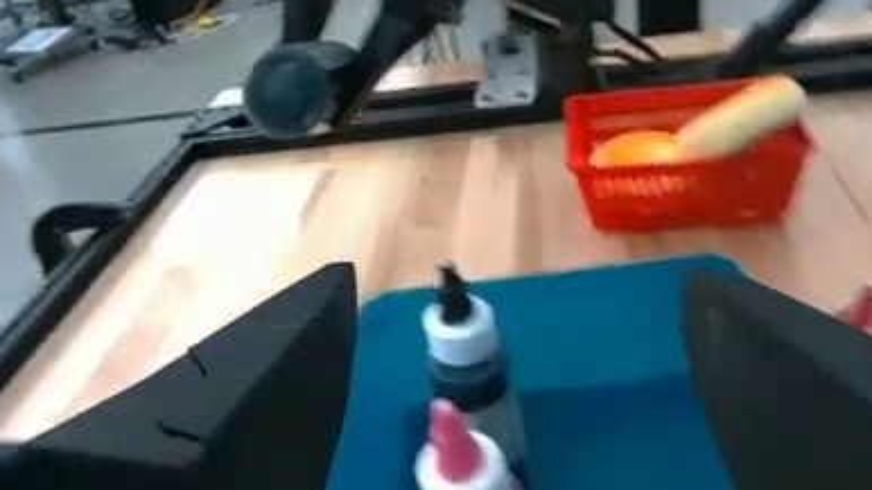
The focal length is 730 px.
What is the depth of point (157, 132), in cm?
301.6
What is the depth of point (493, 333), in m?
0.294
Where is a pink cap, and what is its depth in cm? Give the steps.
Location: (455, 445)
Opposite edges: (444, 400), (463, 479)
Size in the image = √((463 − 444)² + (479 − 400)²) = 81 px
Real size ≈ 2.5 cm
Depth = focal length × real size / size in the image = 730 × 2.5 / 81 = 22.5 cm
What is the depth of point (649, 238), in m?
0.481
